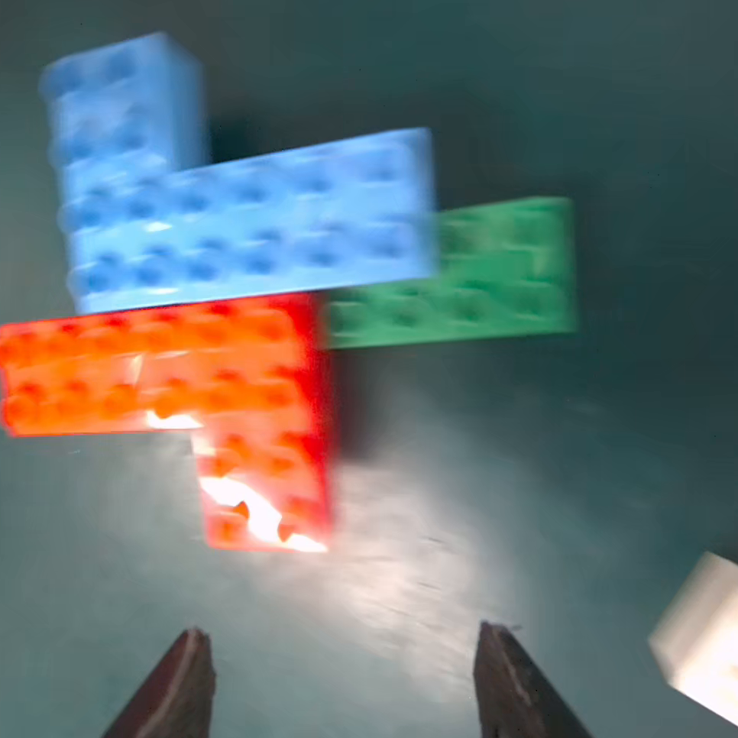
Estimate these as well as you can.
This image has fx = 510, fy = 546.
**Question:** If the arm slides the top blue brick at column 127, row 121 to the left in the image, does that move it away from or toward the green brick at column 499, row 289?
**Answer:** Away from.

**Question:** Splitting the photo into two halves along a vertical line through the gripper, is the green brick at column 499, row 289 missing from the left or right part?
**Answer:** Left.

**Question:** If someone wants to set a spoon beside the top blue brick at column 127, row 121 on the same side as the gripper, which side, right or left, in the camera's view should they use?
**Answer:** Right.

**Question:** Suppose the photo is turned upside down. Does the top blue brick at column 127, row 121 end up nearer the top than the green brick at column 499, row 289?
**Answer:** No.

